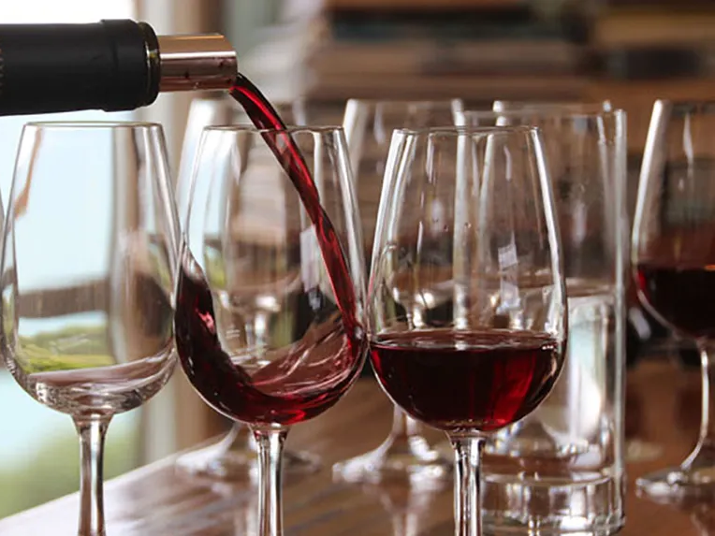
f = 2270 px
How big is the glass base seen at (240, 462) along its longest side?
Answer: close to 0.059 m
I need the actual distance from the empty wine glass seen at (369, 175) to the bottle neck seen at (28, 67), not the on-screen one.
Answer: Roughly 0.291 m.
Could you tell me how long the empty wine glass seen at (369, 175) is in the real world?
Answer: Looks like 0.161 m.
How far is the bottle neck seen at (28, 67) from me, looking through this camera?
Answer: It's roughly 0.721 m from the lens.
